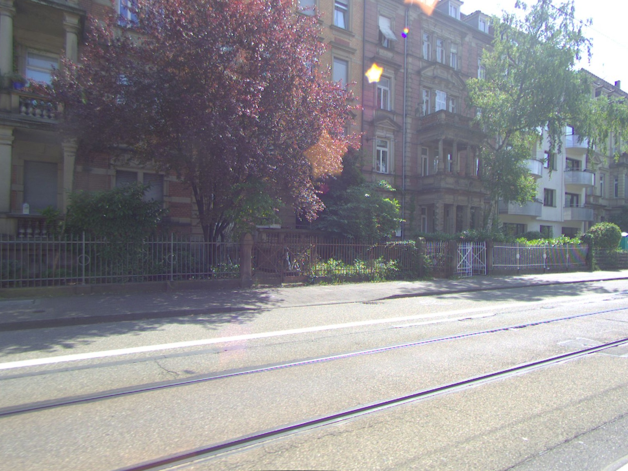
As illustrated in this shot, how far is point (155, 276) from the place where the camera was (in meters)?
10.7

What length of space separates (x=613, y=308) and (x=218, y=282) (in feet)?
32.4

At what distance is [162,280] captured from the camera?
1008 cm

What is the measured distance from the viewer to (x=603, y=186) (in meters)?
38.7

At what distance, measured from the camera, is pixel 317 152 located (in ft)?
35.6

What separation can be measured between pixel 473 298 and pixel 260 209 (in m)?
6.24

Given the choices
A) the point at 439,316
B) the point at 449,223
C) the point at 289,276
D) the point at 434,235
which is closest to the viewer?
the point at 439,316

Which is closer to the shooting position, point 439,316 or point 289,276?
point 439,316

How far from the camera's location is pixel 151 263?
9941 millimetres

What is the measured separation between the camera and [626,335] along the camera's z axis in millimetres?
6659

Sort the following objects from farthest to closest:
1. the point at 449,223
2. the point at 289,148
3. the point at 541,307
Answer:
1. the point at 449,223
2. the point at 289,148
3. the point at 541,307

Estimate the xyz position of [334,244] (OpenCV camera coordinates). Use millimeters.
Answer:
(868, 356, 16399)

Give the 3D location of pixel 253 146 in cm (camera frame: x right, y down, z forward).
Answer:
(-146, -204, 919)

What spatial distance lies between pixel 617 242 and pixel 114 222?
3259 centimetres

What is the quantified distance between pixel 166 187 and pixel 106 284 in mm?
7348

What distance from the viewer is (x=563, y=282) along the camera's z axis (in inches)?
620

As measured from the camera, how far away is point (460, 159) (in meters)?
26.4

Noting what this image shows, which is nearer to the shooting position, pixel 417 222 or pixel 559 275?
pixel 559 275

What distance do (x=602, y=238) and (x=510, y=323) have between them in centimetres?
2357

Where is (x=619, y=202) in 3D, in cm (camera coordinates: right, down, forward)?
(2900, -303, 3820)

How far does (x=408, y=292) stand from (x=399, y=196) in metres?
12.6

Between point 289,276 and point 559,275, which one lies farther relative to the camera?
point 559,275

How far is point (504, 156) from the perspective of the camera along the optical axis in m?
20.7
